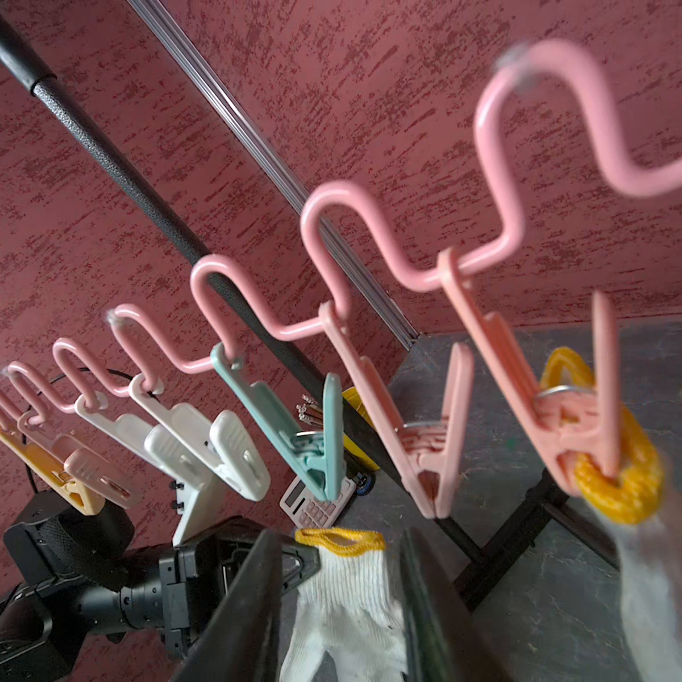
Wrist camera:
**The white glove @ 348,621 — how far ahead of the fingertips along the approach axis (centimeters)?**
~10.4 cm

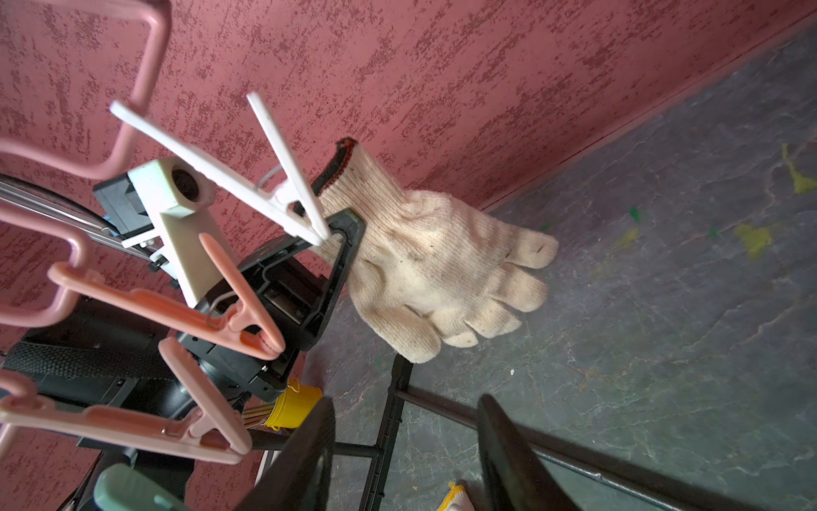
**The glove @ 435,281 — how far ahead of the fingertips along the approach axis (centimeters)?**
~10.2 cm

